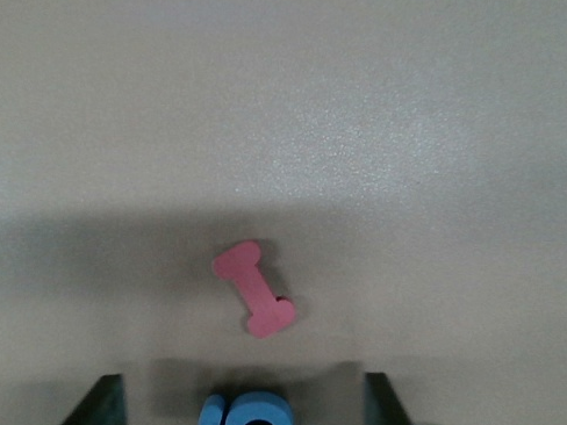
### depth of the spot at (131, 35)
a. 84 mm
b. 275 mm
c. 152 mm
c

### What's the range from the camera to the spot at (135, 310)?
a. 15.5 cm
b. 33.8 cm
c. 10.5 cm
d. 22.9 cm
a

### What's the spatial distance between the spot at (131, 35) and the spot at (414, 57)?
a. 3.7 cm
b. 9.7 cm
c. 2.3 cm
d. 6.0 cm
b

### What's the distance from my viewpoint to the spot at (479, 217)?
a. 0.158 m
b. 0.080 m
a

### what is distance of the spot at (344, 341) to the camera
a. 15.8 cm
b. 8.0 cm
a

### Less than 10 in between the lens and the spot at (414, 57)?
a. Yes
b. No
a

